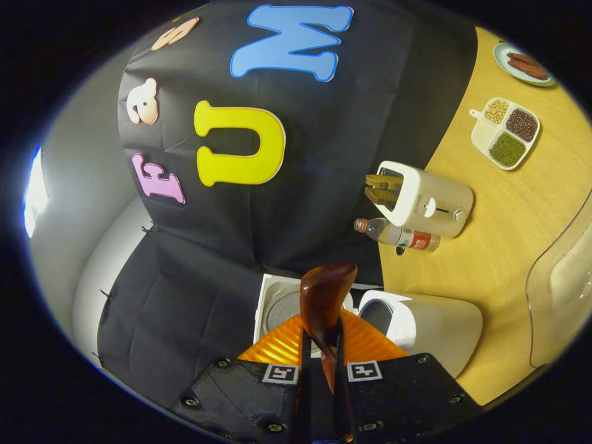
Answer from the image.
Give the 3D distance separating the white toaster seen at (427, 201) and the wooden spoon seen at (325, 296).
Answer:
324 mm.
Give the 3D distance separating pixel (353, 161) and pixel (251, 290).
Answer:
817 mm.
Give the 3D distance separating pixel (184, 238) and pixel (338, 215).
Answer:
961 mm.
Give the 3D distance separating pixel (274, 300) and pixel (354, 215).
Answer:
442 mm.
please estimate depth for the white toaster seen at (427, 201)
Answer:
306 mm.
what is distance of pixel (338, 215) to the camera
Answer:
713 mm.
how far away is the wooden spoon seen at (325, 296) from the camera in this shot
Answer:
88 mm.
